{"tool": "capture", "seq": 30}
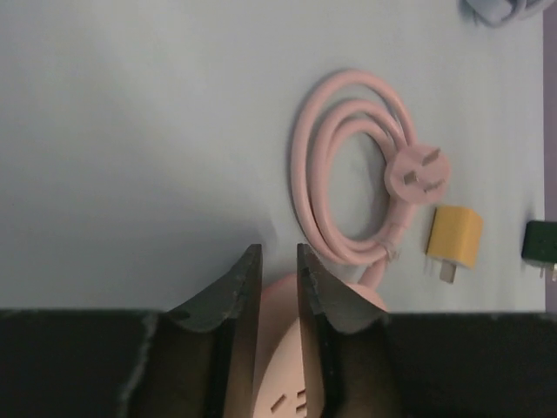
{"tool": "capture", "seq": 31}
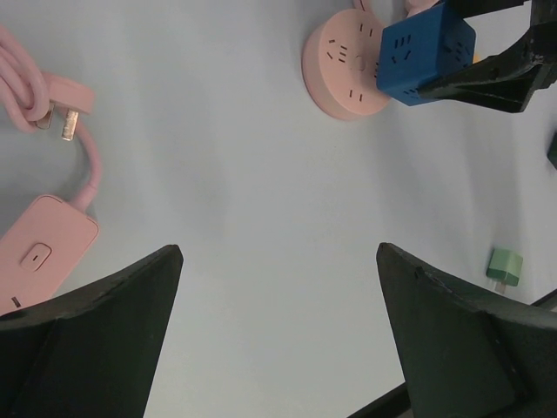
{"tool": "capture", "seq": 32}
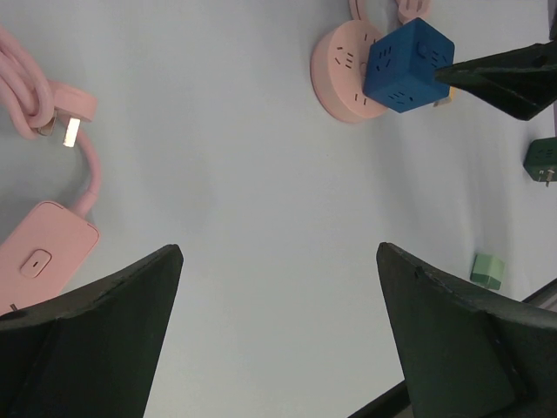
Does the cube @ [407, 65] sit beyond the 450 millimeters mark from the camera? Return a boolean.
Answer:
False
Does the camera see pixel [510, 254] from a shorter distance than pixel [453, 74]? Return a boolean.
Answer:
False
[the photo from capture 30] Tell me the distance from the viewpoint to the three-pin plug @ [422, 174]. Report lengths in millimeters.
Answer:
Close to 200 millimeters.
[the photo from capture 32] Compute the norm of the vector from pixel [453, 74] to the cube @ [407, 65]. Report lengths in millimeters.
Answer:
Just about 44 millimeters.
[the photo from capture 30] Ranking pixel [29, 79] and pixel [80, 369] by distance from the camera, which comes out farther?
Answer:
Pixel [29, 79] is further away.
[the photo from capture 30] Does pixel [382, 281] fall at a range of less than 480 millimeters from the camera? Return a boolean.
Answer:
True
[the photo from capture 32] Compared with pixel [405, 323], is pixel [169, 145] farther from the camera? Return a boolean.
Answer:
True
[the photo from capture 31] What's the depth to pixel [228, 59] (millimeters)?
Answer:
Around 294 millimeters.
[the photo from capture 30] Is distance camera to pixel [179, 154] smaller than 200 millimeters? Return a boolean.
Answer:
True
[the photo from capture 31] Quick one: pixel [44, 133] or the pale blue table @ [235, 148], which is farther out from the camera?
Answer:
The pale blue table @ [235, 148], it's more distant.
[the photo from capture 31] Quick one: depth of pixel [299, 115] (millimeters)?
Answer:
Estimated at 331 millimeters.
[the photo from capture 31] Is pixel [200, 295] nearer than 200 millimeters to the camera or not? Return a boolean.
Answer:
False
